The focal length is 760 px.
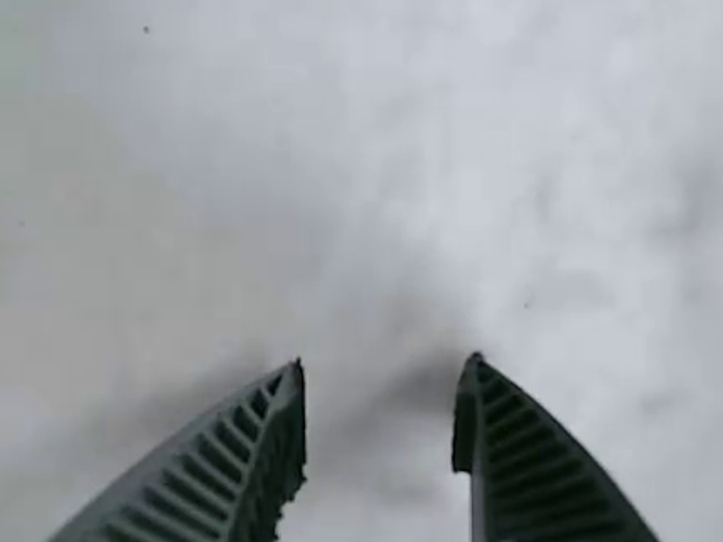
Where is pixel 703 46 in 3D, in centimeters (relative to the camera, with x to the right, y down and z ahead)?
(5.5, -3.6, 12.3)

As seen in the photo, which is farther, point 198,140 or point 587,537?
point 198,140

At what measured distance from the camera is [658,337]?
12.7cm

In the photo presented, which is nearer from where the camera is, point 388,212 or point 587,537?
point 587,537

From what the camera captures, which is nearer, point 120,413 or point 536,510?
point 536,510

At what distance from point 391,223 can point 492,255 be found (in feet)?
0.058

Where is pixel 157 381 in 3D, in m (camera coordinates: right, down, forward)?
(-0.036, 0.019, 0.133)

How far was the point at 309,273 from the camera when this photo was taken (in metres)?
0.130

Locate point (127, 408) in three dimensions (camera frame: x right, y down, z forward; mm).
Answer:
(-41, 24, 134)

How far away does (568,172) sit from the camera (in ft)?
0.415

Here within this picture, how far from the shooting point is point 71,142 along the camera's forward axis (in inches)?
5.14

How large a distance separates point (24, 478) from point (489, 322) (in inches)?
3.40

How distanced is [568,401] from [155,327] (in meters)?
0.072

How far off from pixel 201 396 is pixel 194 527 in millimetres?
46

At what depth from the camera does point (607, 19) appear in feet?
0.406

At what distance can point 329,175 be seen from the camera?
0.129 m

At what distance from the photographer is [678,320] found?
5.00 inches

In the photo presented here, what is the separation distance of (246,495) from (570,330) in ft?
0.201

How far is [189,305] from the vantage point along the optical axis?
132 millimetres

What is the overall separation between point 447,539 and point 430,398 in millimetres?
25

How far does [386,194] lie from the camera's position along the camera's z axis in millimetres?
128
